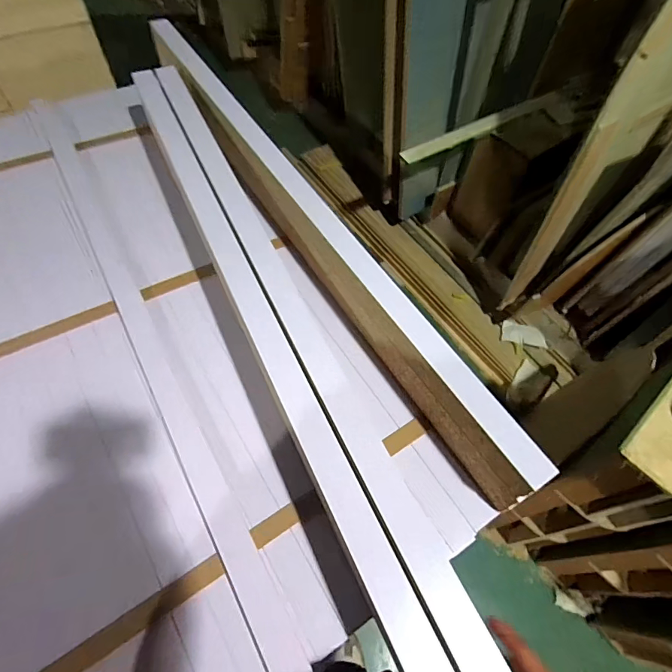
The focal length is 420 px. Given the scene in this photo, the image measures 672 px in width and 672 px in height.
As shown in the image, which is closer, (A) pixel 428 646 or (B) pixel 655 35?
(A) pixel 428 646

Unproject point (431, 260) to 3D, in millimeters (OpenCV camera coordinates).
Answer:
(462, -367, 2037)

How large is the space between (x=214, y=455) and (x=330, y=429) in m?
0.19

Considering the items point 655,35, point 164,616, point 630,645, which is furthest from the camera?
point 630,645

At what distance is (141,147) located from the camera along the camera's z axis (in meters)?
0.90

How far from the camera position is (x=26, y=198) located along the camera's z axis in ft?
2.66

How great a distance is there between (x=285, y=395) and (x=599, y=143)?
1156 mm

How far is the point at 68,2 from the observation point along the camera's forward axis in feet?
5.55

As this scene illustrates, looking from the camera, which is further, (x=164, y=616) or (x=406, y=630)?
(x=164, y=616)

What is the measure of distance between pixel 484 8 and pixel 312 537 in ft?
5.59

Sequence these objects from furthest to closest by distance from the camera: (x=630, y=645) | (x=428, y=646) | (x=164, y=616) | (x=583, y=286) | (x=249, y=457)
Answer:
(x=583, y=286), (x=630, y=645), (x=249, y=457), (x=164, y=616), (x=428, y=646)

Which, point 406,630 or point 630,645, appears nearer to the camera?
point 406,630

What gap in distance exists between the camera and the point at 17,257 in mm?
767

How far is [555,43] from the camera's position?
151.4 cm

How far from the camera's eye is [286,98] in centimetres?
249.1

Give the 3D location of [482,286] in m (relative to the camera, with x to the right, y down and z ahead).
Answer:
(0.653, -0.222, 1.864)

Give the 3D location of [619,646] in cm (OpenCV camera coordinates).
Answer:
(86.1, 94.3, 127.5)

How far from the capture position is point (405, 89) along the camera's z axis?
1.57 m

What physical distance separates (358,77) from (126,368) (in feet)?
6.12

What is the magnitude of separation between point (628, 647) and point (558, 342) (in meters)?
1.00

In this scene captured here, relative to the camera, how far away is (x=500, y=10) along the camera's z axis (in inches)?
53.68

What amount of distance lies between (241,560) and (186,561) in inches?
2.66

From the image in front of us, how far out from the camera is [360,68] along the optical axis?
1.92 m
